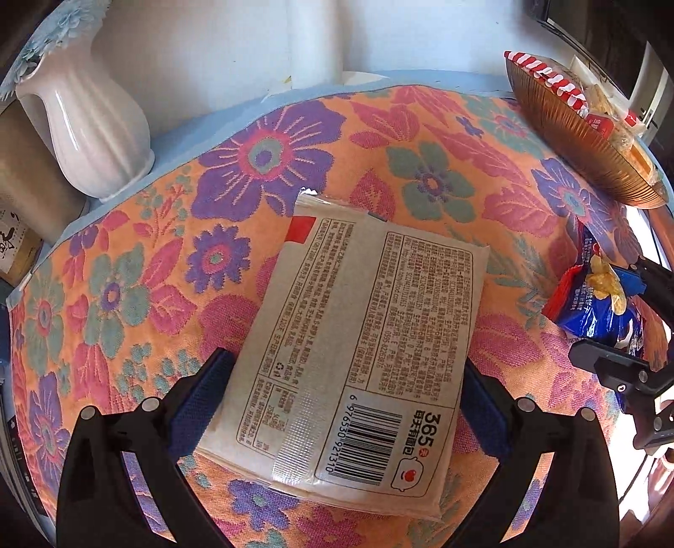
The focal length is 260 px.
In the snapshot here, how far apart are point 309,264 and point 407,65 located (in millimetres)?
348

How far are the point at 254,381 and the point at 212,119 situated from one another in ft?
0.86

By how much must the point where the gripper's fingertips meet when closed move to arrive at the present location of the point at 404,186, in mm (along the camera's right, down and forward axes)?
(39, -89, 11)

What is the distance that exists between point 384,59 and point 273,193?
28.9 cm

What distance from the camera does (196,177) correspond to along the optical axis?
0.15m

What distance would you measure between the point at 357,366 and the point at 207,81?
305 millimetres

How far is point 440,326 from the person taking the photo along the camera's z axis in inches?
3.92

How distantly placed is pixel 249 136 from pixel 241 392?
0.527 feet

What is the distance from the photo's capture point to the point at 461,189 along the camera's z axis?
145 mm

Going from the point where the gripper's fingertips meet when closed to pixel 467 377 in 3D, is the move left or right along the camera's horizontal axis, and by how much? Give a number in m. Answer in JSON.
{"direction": "right", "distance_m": 0.051}

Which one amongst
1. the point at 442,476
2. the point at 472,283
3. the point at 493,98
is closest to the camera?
the point at 442,476

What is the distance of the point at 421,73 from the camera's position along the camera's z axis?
25.8cm

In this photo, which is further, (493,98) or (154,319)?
(493,98)

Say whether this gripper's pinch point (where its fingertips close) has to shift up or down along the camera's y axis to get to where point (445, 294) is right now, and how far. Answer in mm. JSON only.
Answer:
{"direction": "up", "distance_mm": 28}

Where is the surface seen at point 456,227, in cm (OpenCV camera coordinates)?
(6.6, -2.9, 13.3)

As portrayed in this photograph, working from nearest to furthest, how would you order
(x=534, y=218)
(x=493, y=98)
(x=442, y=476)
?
1. (x=442, y=476)
2. (x=534, y=218)
3. (x=493, y=98)

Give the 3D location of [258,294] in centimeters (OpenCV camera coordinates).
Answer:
(-3.8, 0.7, 12.1)

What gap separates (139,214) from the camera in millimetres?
143

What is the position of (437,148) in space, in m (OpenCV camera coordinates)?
(0.070, -0.092, 0.155)

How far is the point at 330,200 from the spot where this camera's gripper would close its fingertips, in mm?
78

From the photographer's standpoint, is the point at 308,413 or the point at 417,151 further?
the point at 417,151

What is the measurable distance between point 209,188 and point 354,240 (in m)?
0.10

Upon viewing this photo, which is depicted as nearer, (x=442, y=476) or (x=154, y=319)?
(x=442, y=476)

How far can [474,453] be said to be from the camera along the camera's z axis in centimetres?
8.6

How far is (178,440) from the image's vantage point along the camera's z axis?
57 mm

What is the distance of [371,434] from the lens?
82 millimetres

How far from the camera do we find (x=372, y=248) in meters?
0.12
